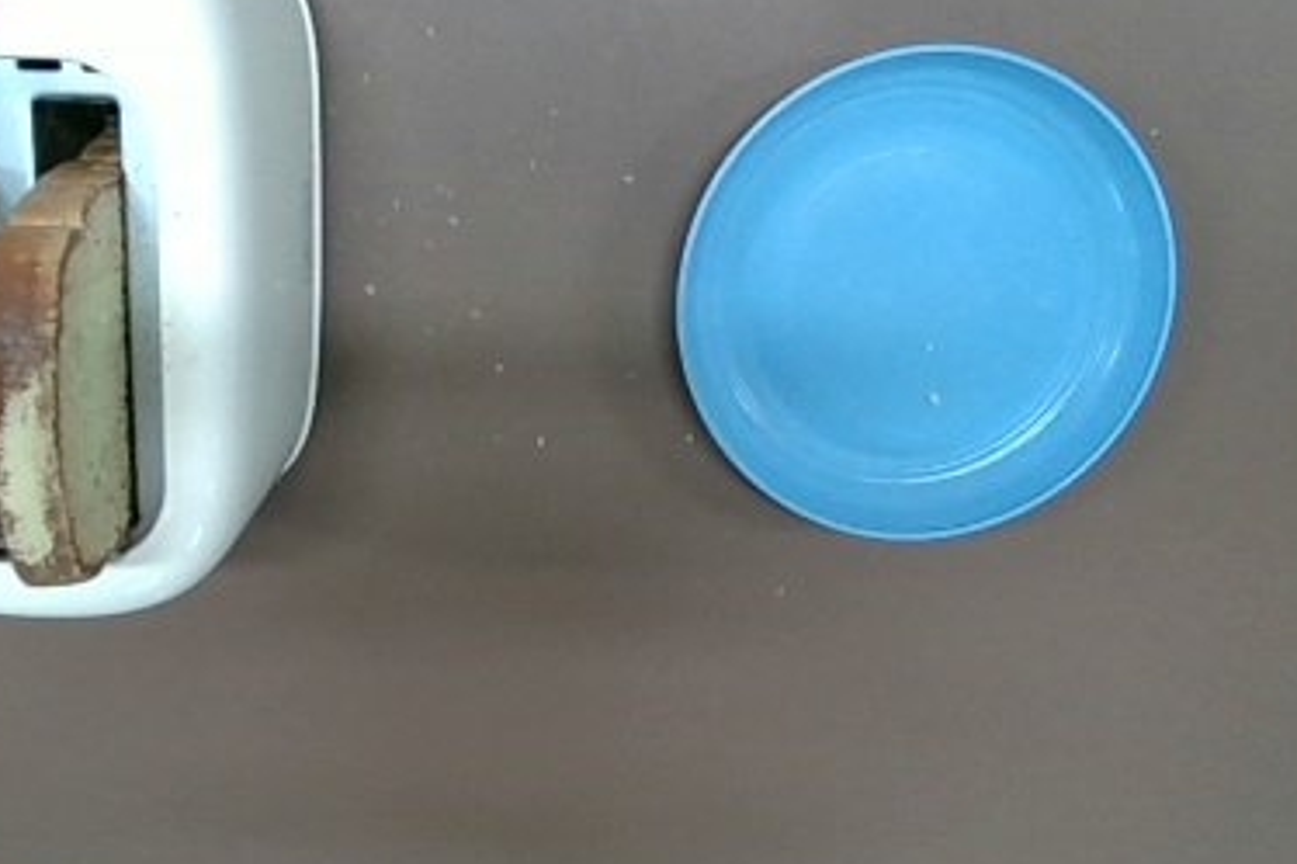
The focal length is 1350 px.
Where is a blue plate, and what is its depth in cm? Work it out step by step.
Pixel: (931, 248)
Endpoints: (677, 291), (1173, 291)
Apparent size = 1173 − 677 = 496 px
Real size ≈ 19.8 cm
Distance = focal length × real size ÷ apparent size = 1350 × 19.8 ÷ 496 = 53.9 cm
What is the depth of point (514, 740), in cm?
61.0
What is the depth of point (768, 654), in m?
0.598
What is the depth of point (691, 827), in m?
0.622
